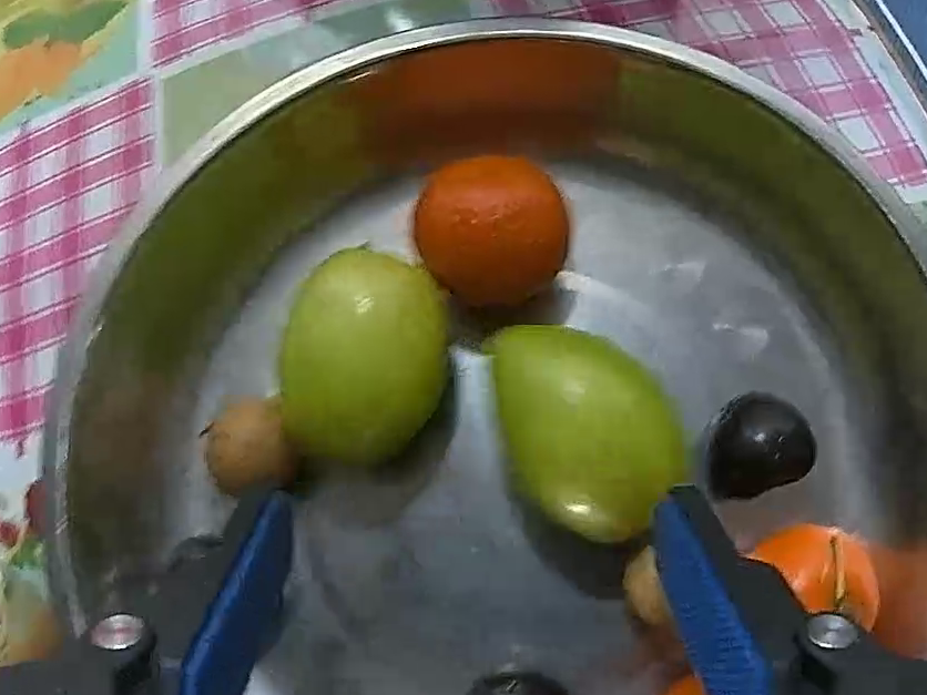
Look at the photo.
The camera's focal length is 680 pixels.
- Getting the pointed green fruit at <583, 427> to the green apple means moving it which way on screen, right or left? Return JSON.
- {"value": "left"}
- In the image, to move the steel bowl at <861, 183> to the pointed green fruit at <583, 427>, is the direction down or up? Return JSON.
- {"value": "down"}
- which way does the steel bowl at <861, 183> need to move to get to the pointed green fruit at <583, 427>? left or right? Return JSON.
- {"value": "left"}
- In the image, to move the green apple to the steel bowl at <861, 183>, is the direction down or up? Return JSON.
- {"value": "up"}
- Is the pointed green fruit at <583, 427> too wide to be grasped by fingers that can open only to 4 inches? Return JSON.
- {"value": false}
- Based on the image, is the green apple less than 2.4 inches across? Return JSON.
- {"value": true}
